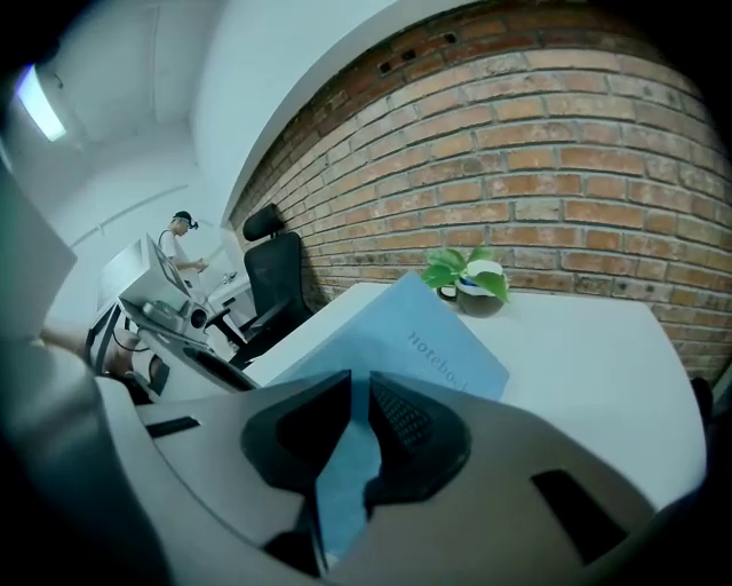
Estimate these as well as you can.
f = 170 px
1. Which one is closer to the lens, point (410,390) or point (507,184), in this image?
Point (410,390) is closer to the camera.
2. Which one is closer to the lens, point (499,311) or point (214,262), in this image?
Point (499,311) is closer to the camera.
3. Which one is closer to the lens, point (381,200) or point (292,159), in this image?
Point (381,200) is closer to the camera.
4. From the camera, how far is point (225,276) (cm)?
Maybe 174.3 cm.
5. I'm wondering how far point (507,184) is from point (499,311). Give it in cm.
29.2 cm
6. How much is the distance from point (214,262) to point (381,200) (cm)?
I get 232.7 cm.
